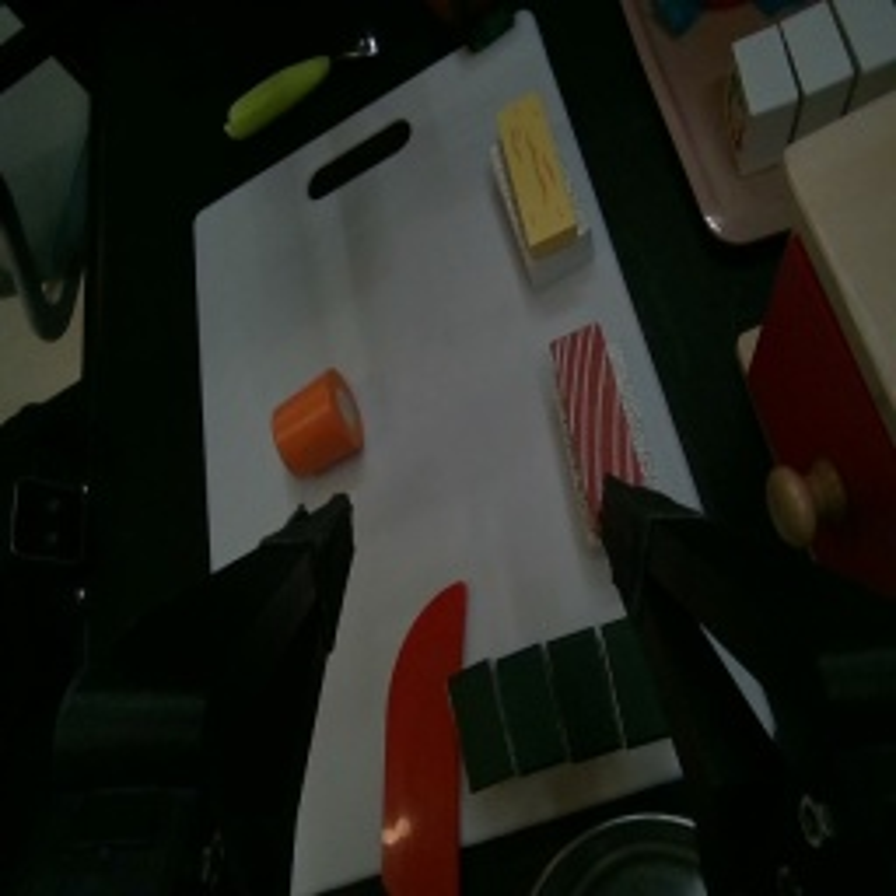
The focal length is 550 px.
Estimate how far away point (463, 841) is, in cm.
24.6
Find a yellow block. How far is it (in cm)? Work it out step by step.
Position in the image: (530, 155)
Opposite edges: (513, 182), (560, 169)
Span in the image = √((560 - 513)² + (182 - 169)²) = 49 px
Real span ≈ 2.5 cm
Distance = focal length · real span / span in the image = 550 · 2.5 / 49 = 28.1 cm
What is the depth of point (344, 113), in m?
0.39
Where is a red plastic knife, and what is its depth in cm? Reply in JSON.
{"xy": [421, 799], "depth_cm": 25.3}
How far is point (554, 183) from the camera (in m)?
0.28
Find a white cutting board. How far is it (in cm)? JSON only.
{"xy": [407, 281], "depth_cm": 33.1}
